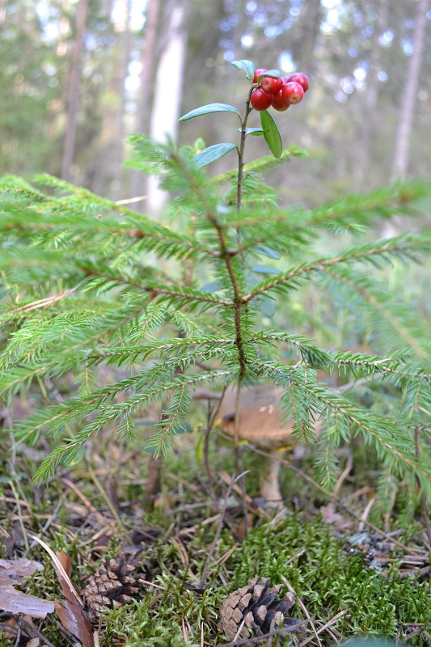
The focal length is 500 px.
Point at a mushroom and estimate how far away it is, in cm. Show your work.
Pixel: (259, 429)
Edges: (244, 386), (281, 501)
Span in pixels = sqrt((281 - 244)^2 + (501 - 386)^2) = 121 px
Real span ≈ 7.2 cm
Distance from the camera = focal length * real span / span in pixels = 500 * 7.2 / 121 = 29.8 cm
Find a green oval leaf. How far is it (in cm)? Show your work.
Pixel: (209, 110)
Edges: (179, 117), (235, 107)
Span in pixels = sqrt((235 - 179)^2 + (117 - 107)^2) = 57 px
Real span ≈ 2.5 cm
Distance from the camera = focal length * real span / span in pixels = 500 * 2.5 / 57 = 21.9 cm
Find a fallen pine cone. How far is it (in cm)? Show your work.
Pixel: (255, 610)
Edges: (220, 620), (294, 599)
Span in pixels = sqrt((294 - 220)^2 + (620 - 599)^2) = 77 px
Real span ≈ 3.7 cm
Distance from the camera = focal length * real span / span in pixels = 500 * 3.7 / 77 = 24.0 cm
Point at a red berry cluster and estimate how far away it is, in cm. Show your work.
Pixel: (278, 90)
Edges: (251, 96), (307, 85)
Span in pixels = sqrt((307 - 251)^2 + (96 - 85)^2) = 57 px
Real span ≈ 2.4 cm
Distance from the camera = focal length * real span / span in pixels = 500 * 2.4 / 57 = 21.1 cm
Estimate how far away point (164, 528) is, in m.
0.310
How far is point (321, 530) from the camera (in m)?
0.306
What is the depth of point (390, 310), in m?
0.177
